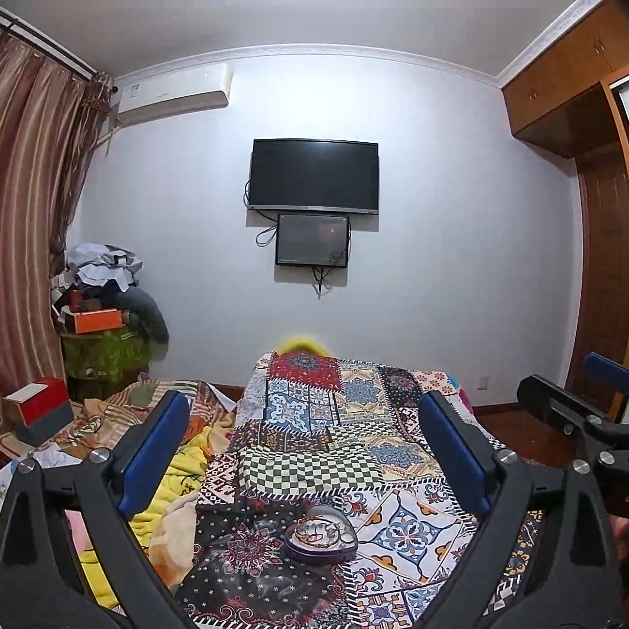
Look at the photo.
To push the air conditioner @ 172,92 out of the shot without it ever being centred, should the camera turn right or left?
right
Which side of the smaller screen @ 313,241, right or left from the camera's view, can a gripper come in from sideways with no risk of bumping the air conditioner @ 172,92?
right
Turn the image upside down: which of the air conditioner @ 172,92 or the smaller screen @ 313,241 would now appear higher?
the smaller screen
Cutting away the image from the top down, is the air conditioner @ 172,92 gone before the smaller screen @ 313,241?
yes
